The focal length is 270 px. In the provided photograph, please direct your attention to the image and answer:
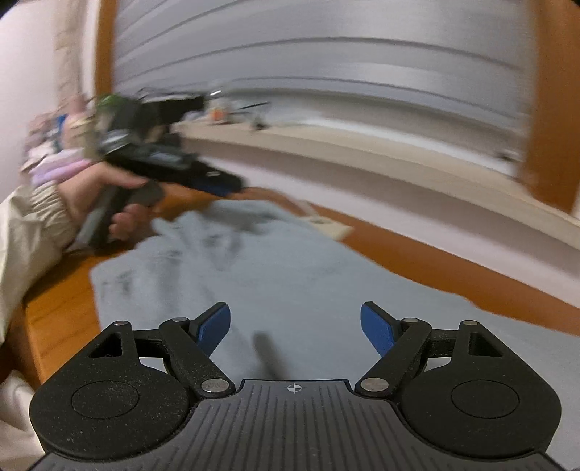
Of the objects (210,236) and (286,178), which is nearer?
(210,236)

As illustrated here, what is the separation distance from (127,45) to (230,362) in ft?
3.485

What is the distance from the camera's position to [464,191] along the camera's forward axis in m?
0.236

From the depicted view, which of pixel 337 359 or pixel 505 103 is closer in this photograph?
pixel 337 359

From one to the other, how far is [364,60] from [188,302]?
0.383 m

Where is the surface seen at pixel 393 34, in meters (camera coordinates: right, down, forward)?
(0.134, -0.293, 0.277)

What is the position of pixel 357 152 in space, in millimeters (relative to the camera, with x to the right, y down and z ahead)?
(69, -107, 296)

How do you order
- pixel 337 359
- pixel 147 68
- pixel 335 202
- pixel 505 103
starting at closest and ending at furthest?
pixel 337 359
pixel 505 103
pixel 335 202
pixel 147 68

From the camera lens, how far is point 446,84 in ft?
0.894

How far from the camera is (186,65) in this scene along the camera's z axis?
0.514 m

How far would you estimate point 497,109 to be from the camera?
24.6cm

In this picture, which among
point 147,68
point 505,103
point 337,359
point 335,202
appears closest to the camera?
point 337,359

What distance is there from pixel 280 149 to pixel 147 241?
0.685ft

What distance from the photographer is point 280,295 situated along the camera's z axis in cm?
22.4

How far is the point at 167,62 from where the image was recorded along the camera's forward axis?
545 mm

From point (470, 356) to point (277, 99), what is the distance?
0.477 meters

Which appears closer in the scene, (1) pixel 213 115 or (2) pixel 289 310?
(2) pixel 289 310

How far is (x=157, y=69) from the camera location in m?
0.577

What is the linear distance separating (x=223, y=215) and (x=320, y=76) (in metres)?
0.265

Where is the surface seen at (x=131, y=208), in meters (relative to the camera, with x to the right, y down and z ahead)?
(-0.194, -0.044, 0.276)

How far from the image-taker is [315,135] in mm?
344

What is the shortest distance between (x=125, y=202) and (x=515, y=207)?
426 millimetres

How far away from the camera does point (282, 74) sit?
403mm
